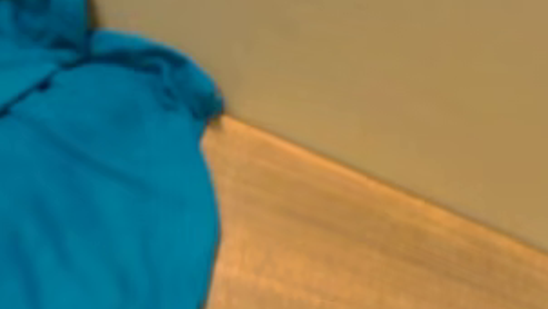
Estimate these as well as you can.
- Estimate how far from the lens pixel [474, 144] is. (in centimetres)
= 56.4
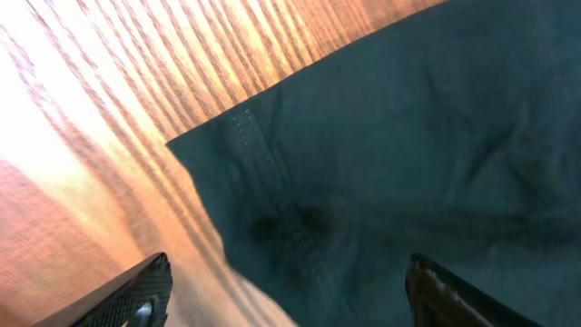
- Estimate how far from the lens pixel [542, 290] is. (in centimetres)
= 22.6
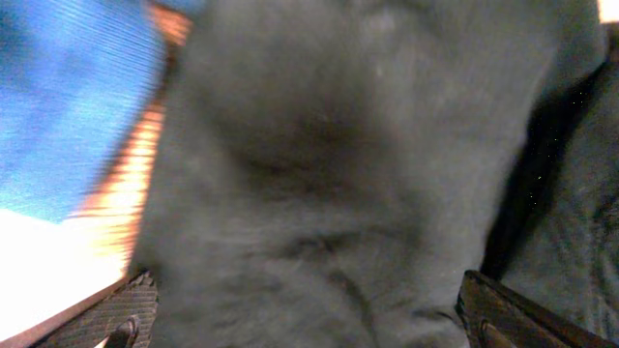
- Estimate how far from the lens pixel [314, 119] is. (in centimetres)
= 13.9
